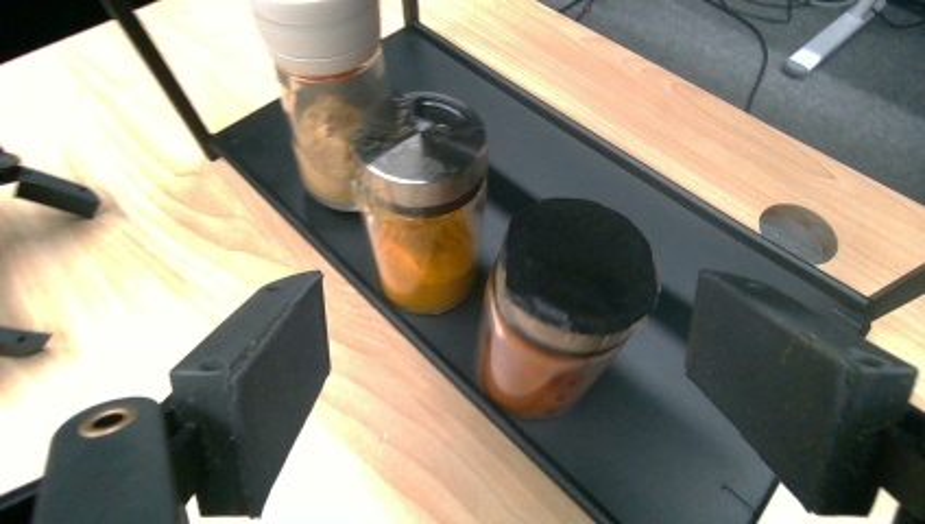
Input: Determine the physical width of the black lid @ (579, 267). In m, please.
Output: 0.049 meters.
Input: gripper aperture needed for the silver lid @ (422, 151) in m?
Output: 0.047 meters.
